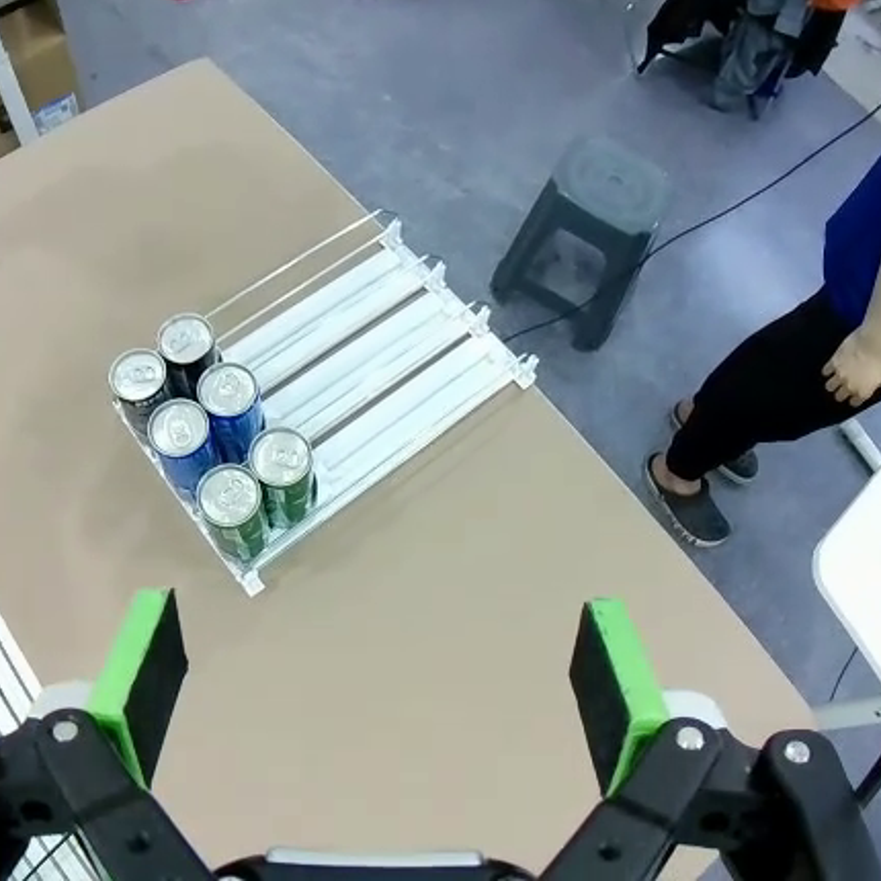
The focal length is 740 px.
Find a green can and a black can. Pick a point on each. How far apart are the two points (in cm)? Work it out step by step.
Green can: at (281, 451), depth ≈ 59.4 cm
Black can: at (187, 343), depth ≈ 64.7 cm
Gap in the image plane ≈ 13.1 cm
Depth gap = 64.7 - 59.4 = 5.3 cm
Straight-line distance = √(gap in the image plane² + depth gap²) = √(13.1² + 5.3²) = 14.1 cm
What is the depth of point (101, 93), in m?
2.113
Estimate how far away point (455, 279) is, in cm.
191.9
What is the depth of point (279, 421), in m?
0.750
